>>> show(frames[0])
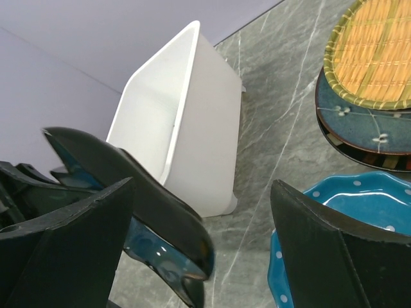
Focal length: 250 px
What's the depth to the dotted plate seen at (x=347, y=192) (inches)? 11.1 inches
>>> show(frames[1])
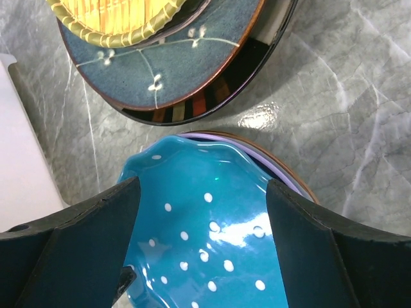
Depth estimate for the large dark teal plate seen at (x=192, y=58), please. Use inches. 7.0 inches
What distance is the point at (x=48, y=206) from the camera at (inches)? 12.8 inches
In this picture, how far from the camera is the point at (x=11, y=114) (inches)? 13.0 inches
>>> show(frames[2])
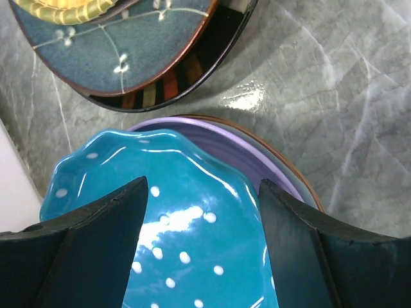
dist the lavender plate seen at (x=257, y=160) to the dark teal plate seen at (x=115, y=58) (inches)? 4.8 inches
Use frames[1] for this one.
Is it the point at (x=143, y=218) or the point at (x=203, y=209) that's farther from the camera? the point at (x=143, y=218)
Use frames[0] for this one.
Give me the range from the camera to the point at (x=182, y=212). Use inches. 7.0 inches
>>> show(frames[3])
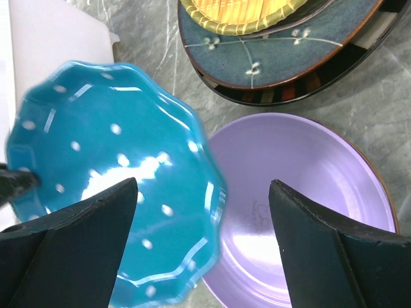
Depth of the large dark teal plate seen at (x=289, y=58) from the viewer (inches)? 8.4 inches
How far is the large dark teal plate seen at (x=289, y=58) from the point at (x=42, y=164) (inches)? 9.2 inches
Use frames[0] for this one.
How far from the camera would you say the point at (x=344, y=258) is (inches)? 2.6 inches
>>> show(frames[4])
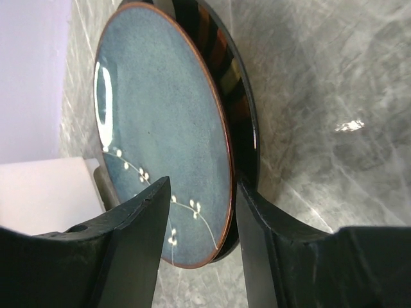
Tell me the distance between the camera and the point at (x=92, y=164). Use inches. 18.5 inches
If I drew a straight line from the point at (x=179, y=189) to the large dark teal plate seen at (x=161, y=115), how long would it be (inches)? 2.6 inches
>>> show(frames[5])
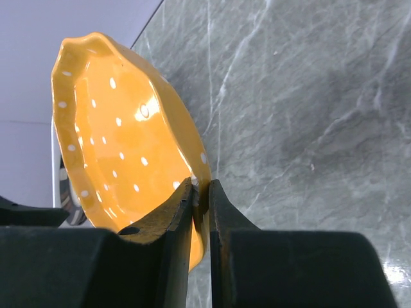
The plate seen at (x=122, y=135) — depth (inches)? 8.0 inches
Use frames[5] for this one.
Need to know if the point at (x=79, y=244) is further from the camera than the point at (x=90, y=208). no
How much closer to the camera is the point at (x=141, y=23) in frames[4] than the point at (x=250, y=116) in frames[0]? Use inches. 12.7 inches
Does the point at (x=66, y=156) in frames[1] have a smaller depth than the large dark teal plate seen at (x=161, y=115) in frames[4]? no
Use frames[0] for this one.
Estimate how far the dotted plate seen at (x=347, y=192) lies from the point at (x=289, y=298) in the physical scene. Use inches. 5.3 inches
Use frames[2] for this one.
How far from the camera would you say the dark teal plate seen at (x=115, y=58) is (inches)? 7.0 inches
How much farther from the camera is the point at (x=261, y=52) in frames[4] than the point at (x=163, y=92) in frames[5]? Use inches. 1.1 inches
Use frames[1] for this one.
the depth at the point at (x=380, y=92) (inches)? 6.2 inches
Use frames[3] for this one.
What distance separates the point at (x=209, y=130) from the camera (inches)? 12.4 inches
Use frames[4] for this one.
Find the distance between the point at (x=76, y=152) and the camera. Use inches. 23.6 inches
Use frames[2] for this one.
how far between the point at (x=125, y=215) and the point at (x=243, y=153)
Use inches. 3.2 inches
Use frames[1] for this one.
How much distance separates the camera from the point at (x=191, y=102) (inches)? 7.6 inches
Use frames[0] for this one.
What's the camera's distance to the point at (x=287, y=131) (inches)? 16.6 inches
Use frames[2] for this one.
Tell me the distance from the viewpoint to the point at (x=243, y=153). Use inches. 6.3 inches
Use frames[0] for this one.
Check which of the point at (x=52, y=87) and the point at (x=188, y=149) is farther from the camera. the point at (x=52, y=87)
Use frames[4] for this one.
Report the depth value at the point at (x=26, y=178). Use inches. 15.2 inches
